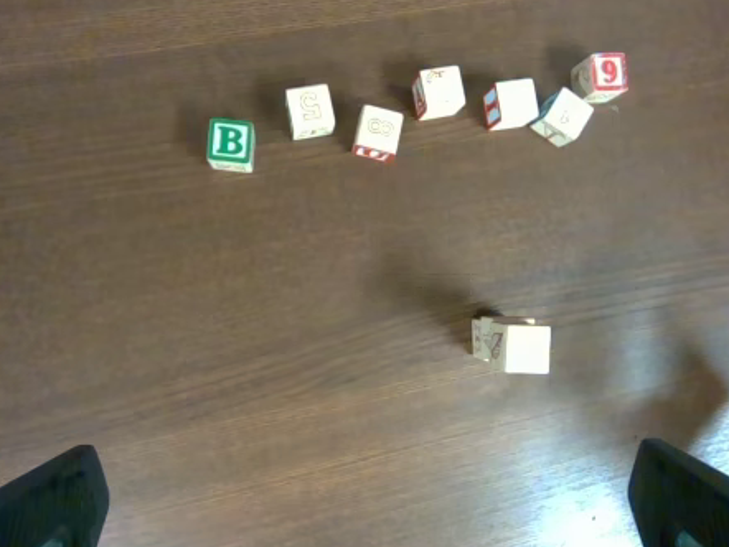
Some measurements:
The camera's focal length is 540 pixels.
Check the wrist cam and decide if the hand goes up or down to aim at the top block located at (599,74).
up
How far ahead of the fingertips, along the gripper's axis, is the top block located at (599,74)? Answer in cm. No need to be exact. Digits only.
38
Is the green-faced block located at (230,140) on the gripper's right or left side?
left
